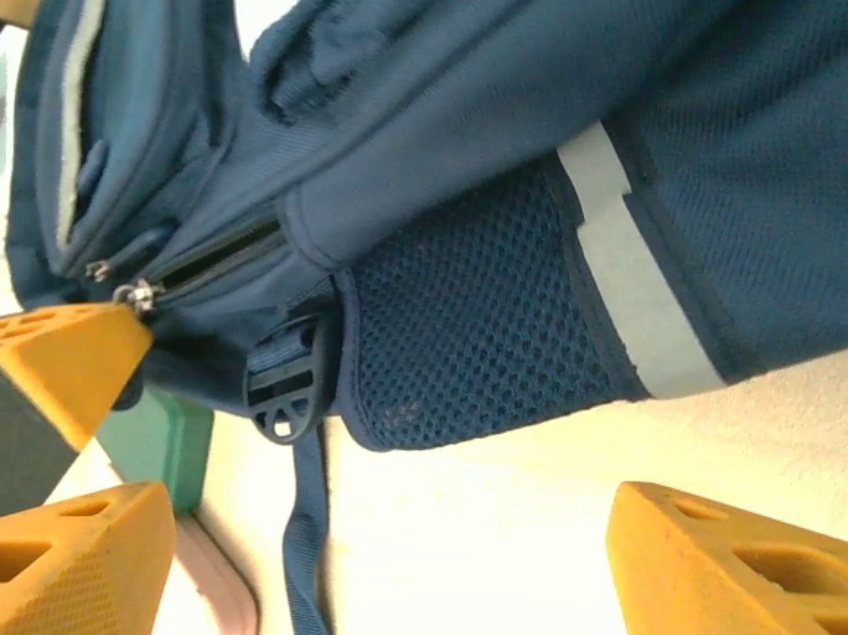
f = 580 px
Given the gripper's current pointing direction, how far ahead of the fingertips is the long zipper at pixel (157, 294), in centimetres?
9.6
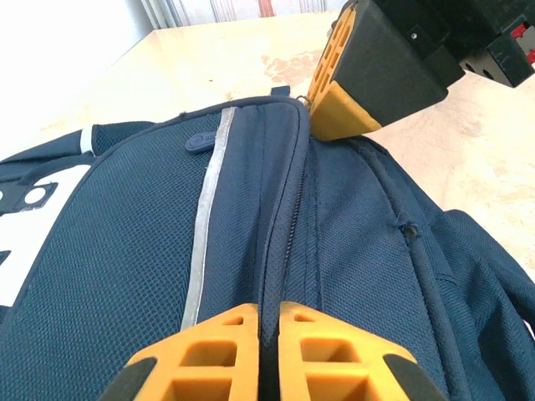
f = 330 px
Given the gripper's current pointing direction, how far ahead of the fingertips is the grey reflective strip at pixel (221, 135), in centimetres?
8.7
